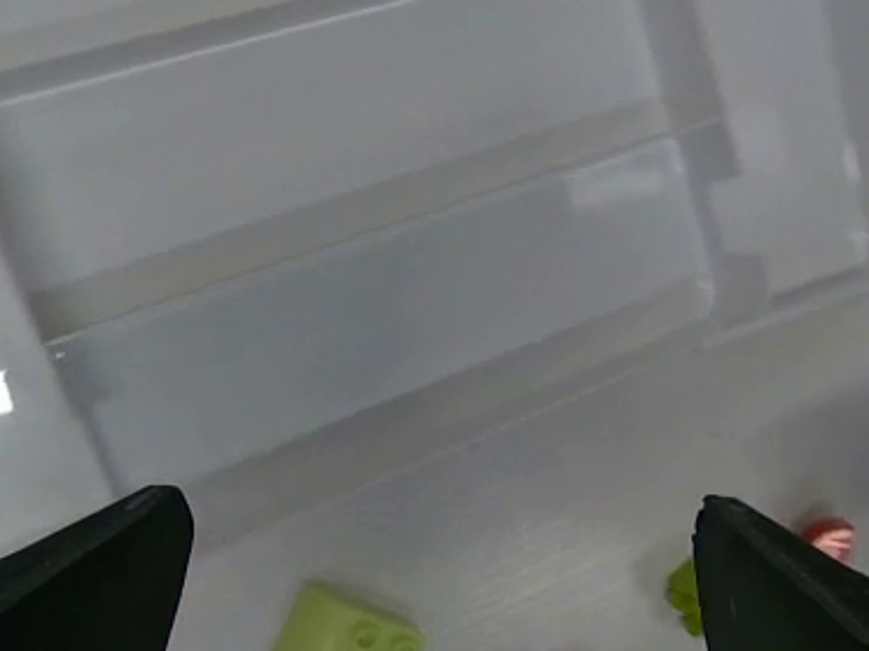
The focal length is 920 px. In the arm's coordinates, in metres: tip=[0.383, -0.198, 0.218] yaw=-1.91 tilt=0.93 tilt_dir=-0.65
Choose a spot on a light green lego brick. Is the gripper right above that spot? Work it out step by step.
Light green lego brick: at (339, 645)
Spot straight below the gripper: (244, 445)
Error right in the picture ≈ 0.033 m
Error up in the picture ≈ -0.072 m
Picture right, in the arm's axes = (cos(yaw), sin(yaw)) = (cos(-1.91), sin(-1.91)) = (-0.333, -0.943)
Picture up, in the arm's axes = (-sin(yaw), cos(yaw)) = (0.943, -0.333)
Move = error right × picture right + error up × picture up = 0.033 × (-0.333, -0.943) + (-0.072) × (0.943, -0.333) = (-0.079, -0.007) m
Target = tip + move = (0.383, -0.198) + (-0.079, -0.007) = (0.304, -0.205) m
Distance to move = √((-0.079)² + (-0.007)²) = 0.079 m
Lined up (within 0.02 m)? 0.079 ≥ 0.02, so no
